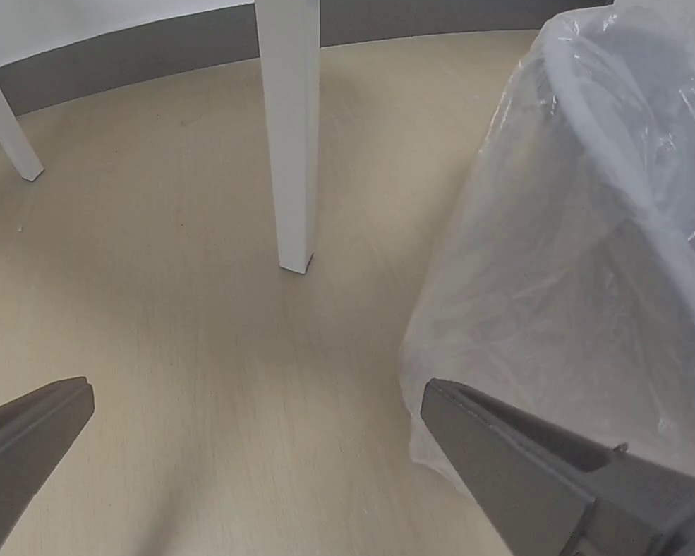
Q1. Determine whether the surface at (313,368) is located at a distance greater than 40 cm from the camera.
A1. no

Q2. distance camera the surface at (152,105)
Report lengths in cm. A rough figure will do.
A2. 43

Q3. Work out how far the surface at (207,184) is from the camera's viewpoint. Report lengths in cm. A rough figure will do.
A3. 37

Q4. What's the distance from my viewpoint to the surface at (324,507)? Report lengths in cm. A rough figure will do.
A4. 24

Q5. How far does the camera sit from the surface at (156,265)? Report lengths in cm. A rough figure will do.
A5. 32

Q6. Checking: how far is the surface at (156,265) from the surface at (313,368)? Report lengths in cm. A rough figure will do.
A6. 18

